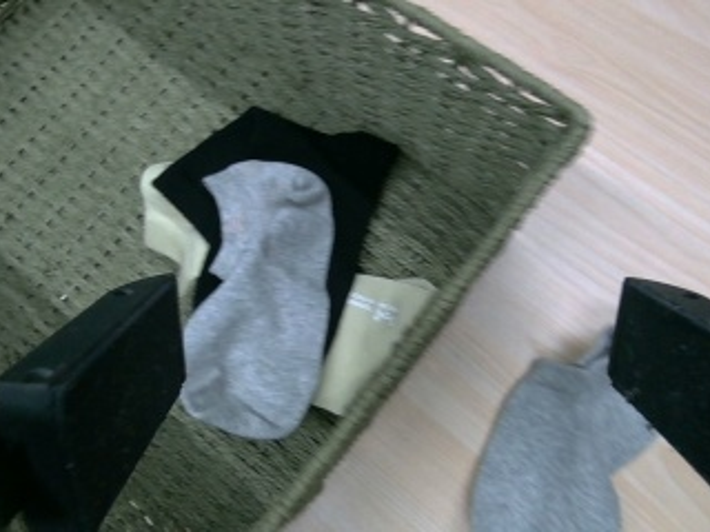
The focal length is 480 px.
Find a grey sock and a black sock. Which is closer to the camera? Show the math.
Grey sock: pixel (256, 326), depth ≈ 23.8 cm
Black sock: pixel (349, 158), depth ≈ 28.6 cm
Compare the depths: 23.8 < 28.6
Closer to the camera: grey sock
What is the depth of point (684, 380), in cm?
7.7
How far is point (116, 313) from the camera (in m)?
0.076
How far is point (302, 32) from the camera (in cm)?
26.0
